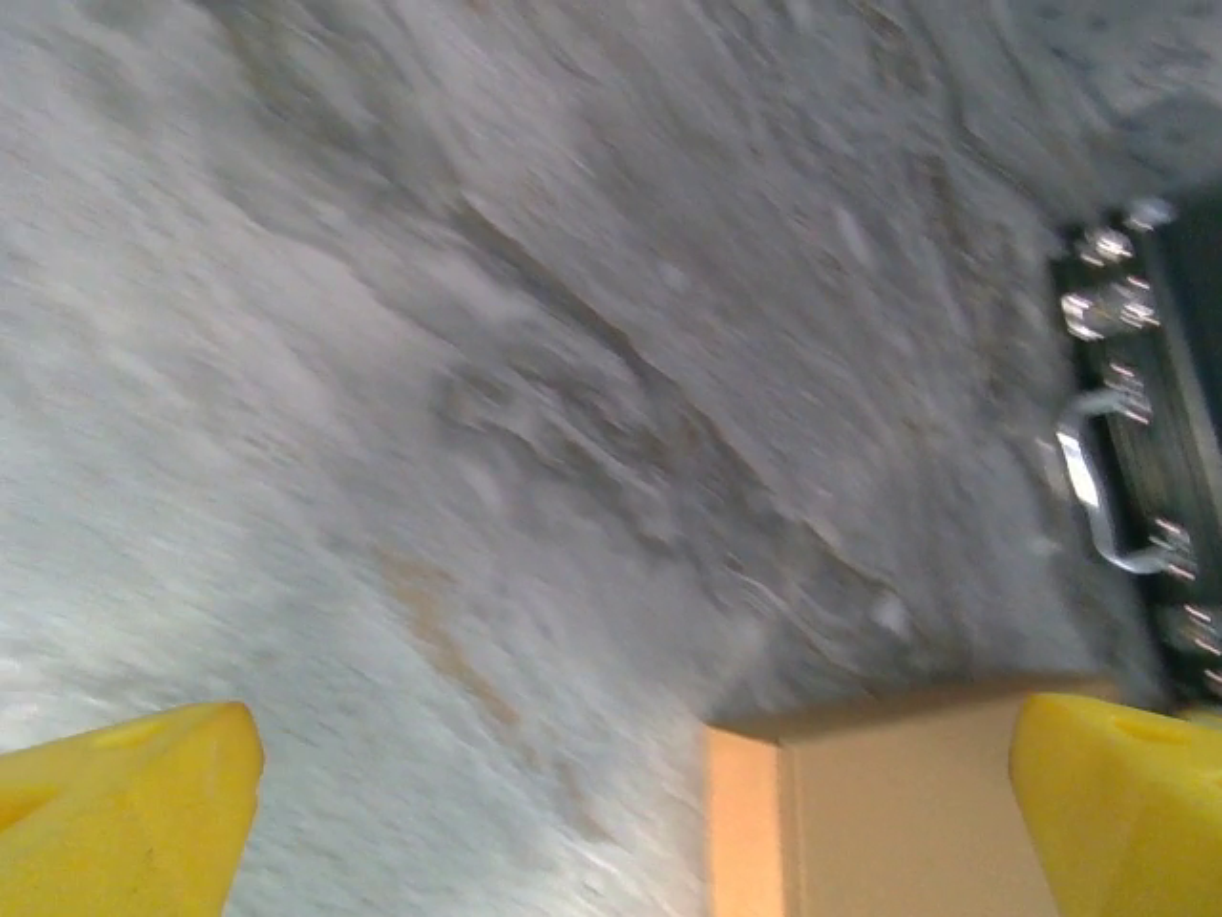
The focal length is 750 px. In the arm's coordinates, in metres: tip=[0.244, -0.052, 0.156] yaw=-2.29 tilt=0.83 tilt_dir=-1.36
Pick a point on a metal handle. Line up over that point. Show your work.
Metal handle: pixel (1121, 396)
Spot straight below the gripper: (352, 660)
Error right in the image: about 0.404 m
Error up in the image: about 0.131 m
Image right, in the arm's axes = (cos(yaw), sin(yaw)) = (cos(-2.29), sin(-2.29)) = (-0.659, -0.752)
Image up, in the arm's axes = (-sin(yaw), cos(yaw)) = (0.752, -0.659)
Move = error right * image right + error up * image up = 0.404 * (-0.659, -0.752) + 0.131 * (0.752, -0.659) = (-0.168, -0.390) m
Goal = tip + move = (0.244, -0.052) + (-0.168, -0.390) = (0.076, -0.442) m
Length of the move = sqrt((-0.168)^2 + (-0.390)^2) = 0.425 m
Lined up already (within 0.02 m)? 0.425 >= 0.02, so no
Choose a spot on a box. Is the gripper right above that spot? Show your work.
Box: pixel (863, 807)
Spot straight below the gripper: (352, 660)
Error right in the image: about 0.163 m
Error up in the image: about -0.053 m
Image right, in the arm's axes = (cos(yaw), sin(yaw)) = (cos(-2.29), sin(-2.29)) = (-0.659, -0.752)
Image up, in the arm's axes = (-sin(yaw), cos(yaw)) = (0.752, -0.659)
Move = error right * image right + error up * image up = 0.163 * (-0.659, -0.752) + (-0.053) * (0.752, -0.659) = (-0.147, -0.088) m
Goal = tip + move = (0.244, -0.052) + (-0.147, -0.088) = (0.097, -0.140) m
Length of the move = sqrt((-0.147)^2 + (-0.088)^2) = 0.171 m
Lined up (within 0.02 m)? 0.171 >= 0.02, so no
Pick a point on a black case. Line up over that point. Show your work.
Black case: pixel (1138, 276)
Spot straight below the gripper: (352, 660)
Error right in the image: about 0.384 m
Error up in the image: about 0.190 m
Image right, in the arm's axes = (cos(yaw), sin(yaw)) = (cos(-2.29), sin(-2.29)) = (-0.659, -0.752)
Image up, in the arm's axes = (-sin(yaw), cos(yaw)) = (0.752, -0.659)
Move = error right * image right + error up * image up = 0.384 * (-0.659, -0.752) + 0.190 * (0.752, -0.659) = (-0.110, -0.414) m
Goal = tip + move = (0.244, -0.052) + (-0.110, -0.414) = (0.134, -0.466) m
Length of the move = sqrt((-0.110)^2 + (-0.414)^2) = 0.428 m
Lined up already (within 0.02 m)? 0.428 >= 0.02, so no
